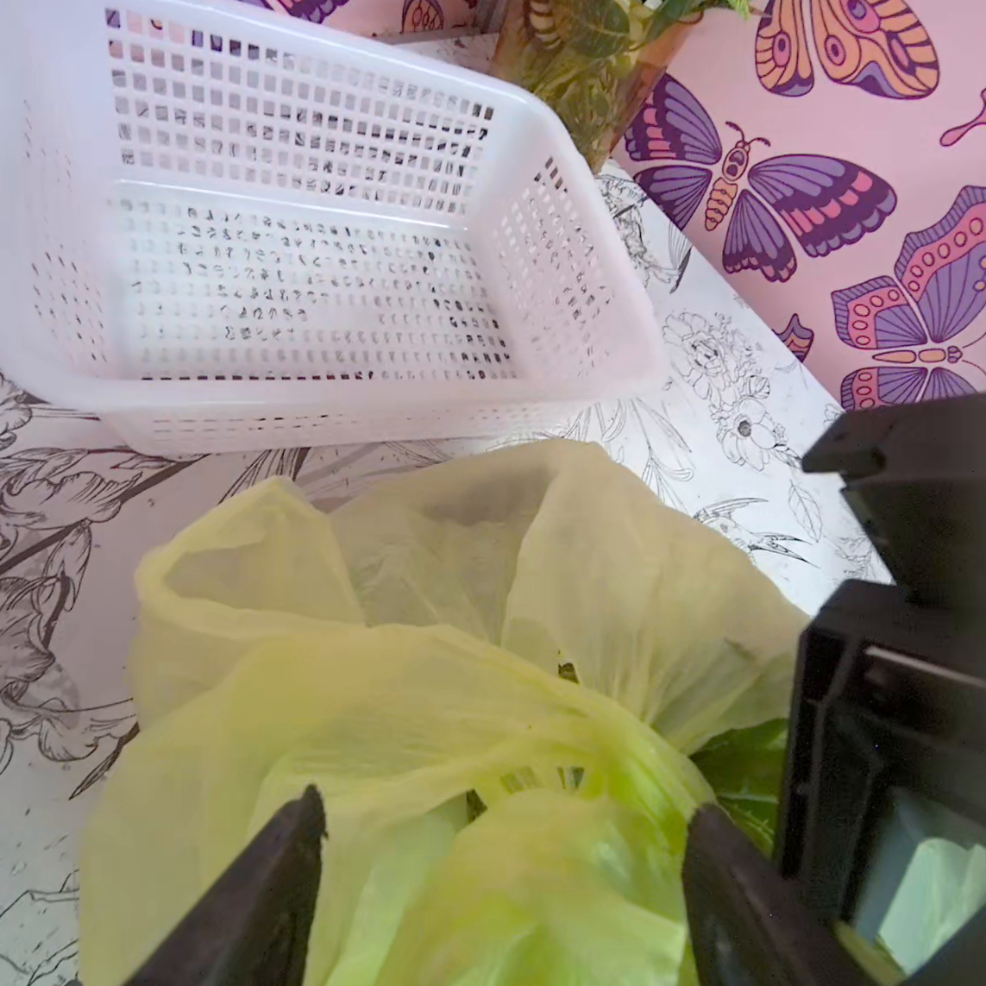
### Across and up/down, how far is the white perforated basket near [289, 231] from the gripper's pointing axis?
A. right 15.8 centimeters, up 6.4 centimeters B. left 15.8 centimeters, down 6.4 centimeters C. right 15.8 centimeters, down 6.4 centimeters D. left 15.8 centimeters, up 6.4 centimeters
D.

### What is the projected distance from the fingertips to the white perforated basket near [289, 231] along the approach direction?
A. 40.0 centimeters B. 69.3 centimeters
A.

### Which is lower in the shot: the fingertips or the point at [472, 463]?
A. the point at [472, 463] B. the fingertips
B.

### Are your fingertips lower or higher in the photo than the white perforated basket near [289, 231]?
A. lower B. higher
A.

